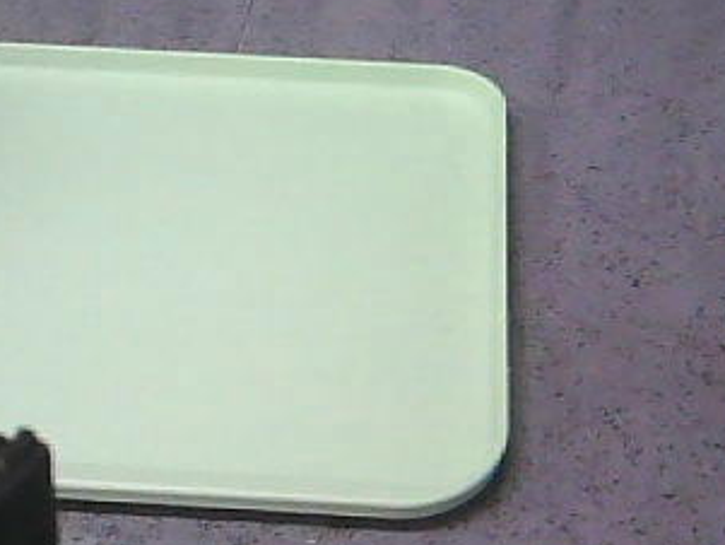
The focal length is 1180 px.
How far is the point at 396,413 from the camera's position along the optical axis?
401 millimetres

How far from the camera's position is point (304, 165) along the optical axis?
0.512 m

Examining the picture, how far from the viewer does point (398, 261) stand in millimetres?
462

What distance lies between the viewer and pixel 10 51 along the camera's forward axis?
1.881 feet

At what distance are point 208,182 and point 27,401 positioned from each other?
0.438ft

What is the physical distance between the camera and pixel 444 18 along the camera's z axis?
0.624 meters

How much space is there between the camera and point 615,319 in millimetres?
440

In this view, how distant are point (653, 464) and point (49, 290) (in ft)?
0.742

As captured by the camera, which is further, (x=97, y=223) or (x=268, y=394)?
(x=97, y=223)

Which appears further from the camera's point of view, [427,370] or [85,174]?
[85,174]

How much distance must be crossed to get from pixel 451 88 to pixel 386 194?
0.285ft

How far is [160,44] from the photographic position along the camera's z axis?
1.968 ft

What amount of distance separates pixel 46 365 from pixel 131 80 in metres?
0.191

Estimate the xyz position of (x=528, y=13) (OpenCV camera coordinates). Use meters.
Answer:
(0.090, -0.139, 0.629)

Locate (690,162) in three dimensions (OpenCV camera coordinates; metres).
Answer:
(0.145, -0.048, 0.518)

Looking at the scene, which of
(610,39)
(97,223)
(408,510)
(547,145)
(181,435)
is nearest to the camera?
(408,510)

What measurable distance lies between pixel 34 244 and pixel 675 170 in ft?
0.890

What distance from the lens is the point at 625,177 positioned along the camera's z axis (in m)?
0.510

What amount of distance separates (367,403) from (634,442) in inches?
3.52

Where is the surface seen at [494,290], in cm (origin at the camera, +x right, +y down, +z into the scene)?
(5.0, 0.7, 44.5)

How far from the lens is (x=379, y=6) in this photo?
0.633m

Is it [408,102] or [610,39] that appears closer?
[408,102]

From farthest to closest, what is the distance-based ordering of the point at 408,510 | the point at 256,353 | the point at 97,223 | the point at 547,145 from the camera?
the point at 547,145, the point at 97,223, the point at 256,353, the point at 408,510
